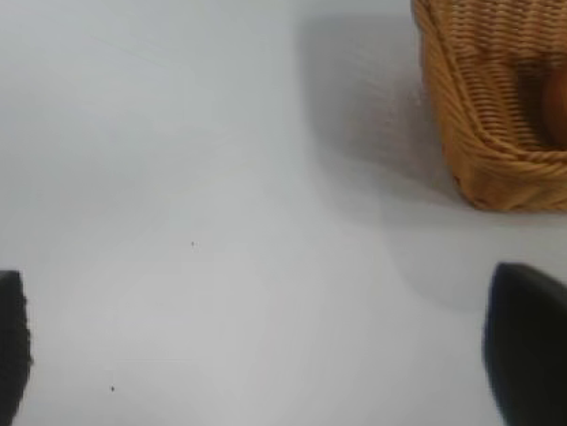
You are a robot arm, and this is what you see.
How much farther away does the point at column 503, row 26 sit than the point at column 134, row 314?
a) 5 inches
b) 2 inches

a

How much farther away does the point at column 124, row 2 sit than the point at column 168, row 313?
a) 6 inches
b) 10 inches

a

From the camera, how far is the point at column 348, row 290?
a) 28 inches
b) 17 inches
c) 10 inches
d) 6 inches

b

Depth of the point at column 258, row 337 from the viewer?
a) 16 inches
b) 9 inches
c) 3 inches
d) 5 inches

a

